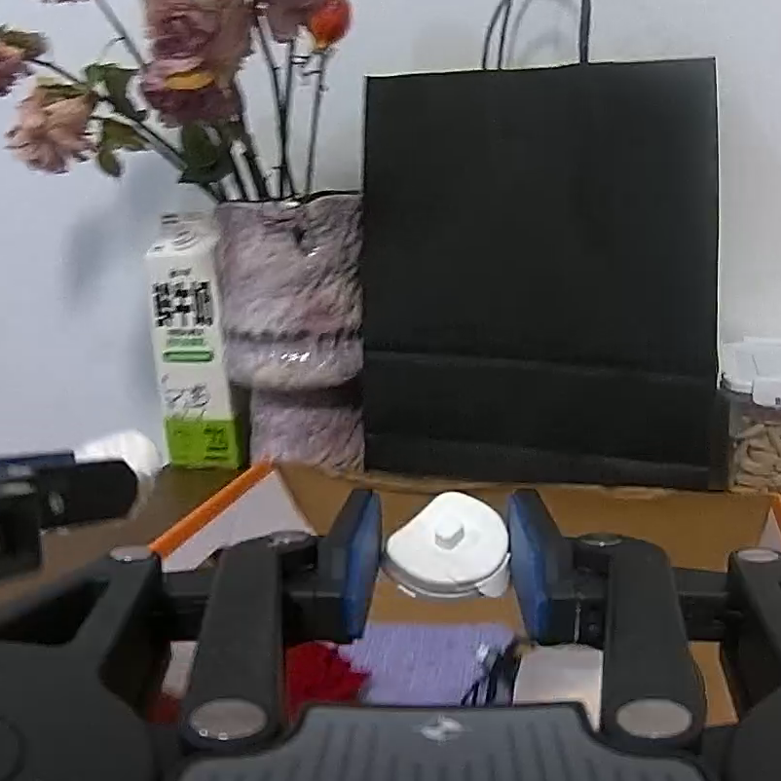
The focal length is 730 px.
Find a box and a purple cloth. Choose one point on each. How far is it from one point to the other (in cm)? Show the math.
Box: pixel (180, 262), depth ≈ 61.1 cm
Purple cloth: pixel (413, 662), depth ≈ 36.2 cm
Offset across the image ≈ 32.4 cm
Depth offset = 61.1 − 36.2 = 24.9 cm
Straight-line distance = √(offset across the image² + depth offset²) = √(32.4² + 24.9²) = 40.9 cm
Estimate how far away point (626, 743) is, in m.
0.053
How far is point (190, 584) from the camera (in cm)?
9.0
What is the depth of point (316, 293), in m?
0.551
